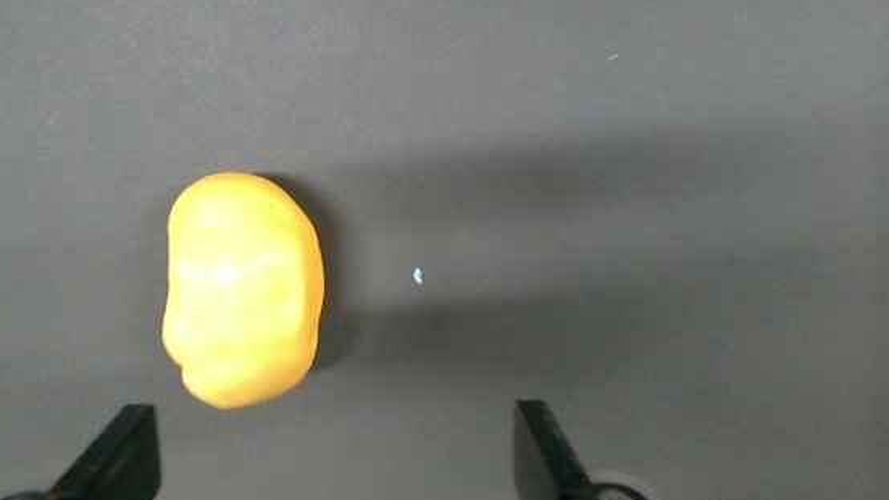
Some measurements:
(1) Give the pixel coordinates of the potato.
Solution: [246, 289]
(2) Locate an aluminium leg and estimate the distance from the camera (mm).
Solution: This image doesn't seem to have an aluminium leg in it.
